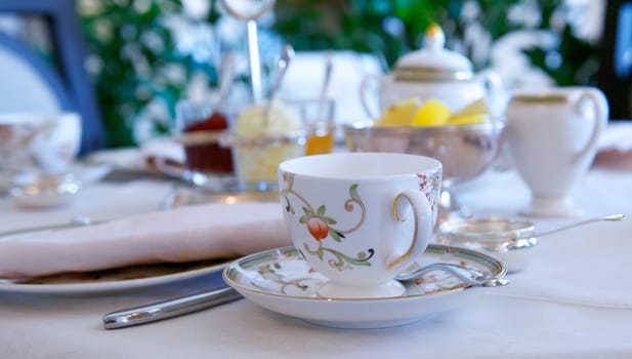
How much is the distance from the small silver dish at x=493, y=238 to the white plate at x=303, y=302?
16.6 centimetres.

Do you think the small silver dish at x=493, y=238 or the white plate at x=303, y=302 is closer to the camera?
The white plate.

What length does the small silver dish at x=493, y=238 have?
6.0 centimetres.

